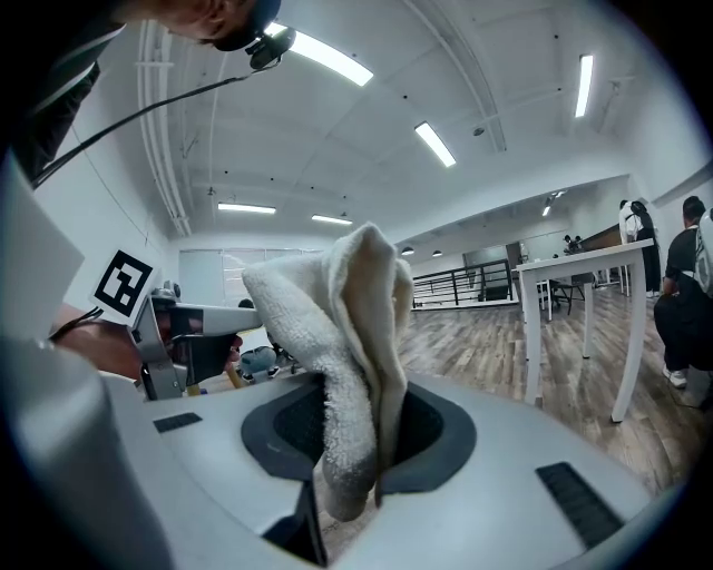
The spot at (377,174) has a depth from the camera of 3.7m.
Checking the spot at (242,223) against the spot at (479,352), the one with less depth is the spot at (479,352).
Seen from the camera, the spot at (451,204) lies at a depth of 3.6m.
Relative to the camera, the spot at (269,247) sits at a depth of 4.2m.
The segment joining the spot at (270,229) and the spot at (451,204) has a length of 4.7m.
